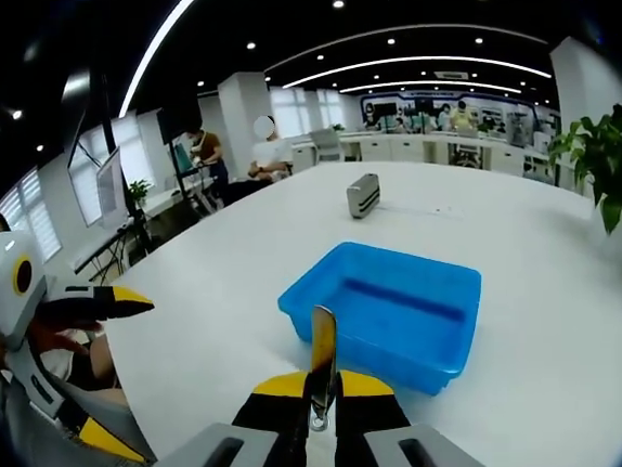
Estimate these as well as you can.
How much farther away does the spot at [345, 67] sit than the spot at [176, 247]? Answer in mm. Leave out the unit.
3342
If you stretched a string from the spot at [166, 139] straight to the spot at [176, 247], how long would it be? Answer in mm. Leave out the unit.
1559
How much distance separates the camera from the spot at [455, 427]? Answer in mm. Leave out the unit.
98
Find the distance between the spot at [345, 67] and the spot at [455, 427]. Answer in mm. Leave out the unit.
5333
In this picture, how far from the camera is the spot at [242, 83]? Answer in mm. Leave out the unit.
3170
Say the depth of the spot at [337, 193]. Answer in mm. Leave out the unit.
654
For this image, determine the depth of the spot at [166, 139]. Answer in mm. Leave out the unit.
1540
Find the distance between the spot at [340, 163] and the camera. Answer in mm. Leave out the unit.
1117
